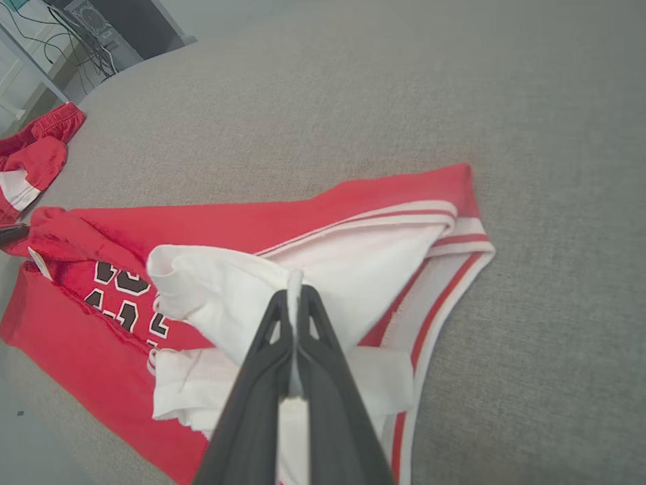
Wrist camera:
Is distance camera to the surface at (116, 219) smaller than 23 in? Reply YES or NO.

YES

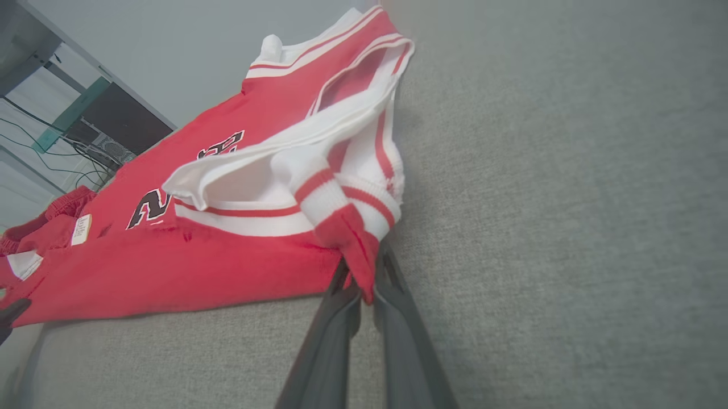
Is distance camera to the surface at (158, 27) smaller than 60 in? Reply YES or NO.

YES

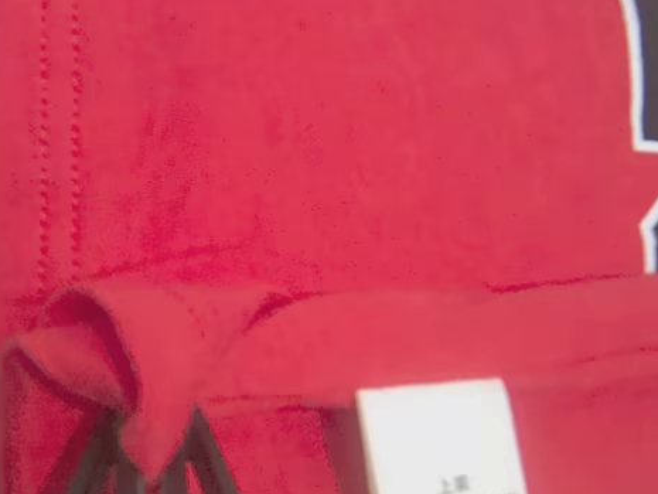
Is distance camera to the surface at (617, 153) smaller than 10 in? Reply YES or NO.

YES

